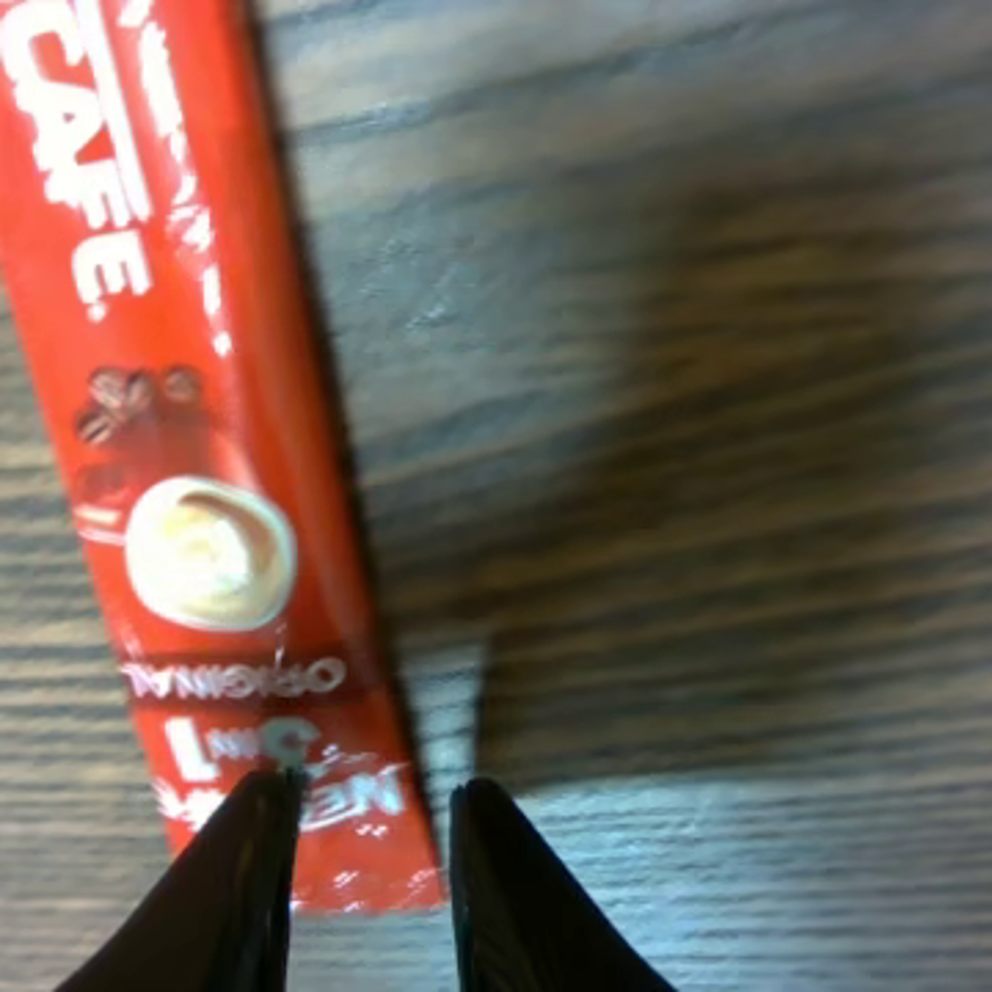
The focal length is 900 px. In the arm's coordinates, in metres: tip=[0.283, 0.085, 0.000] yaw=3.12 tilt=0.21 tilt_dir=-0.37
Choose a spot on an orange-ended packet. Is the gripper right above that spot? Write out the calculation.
Orange-ended packet: at (106, 86)
Where the gripper would land: (385, 789)
Offset right in the image ≈ -0.025 m
Offset up in the image ≈ 0.071 m
Image right, in the arm's axes = (cos(yaw), sin(yaw)) = (cos(3.12), sin(3.12)) = (-1.000, 0.022)
Image up, in the arm's axes = (-sin(yaw), cos(yaw)) = (-0.022, -1.000)
Move = offset right × image right + offset up × image up = -0.025 × (-1.000, 0.022) + 0.071 × (-0.022, -1.000) = (0.023, -0.072) m
Goal = tip + move = (0.283, 0.085) + (0.023, -0.072) = (0.306, 0.013) m
Distance to move = √(0.023² + (-0.072)²) = 0.076 m
Lined up (within 0.02 m)? 0.076 ≥ 0.02, so no
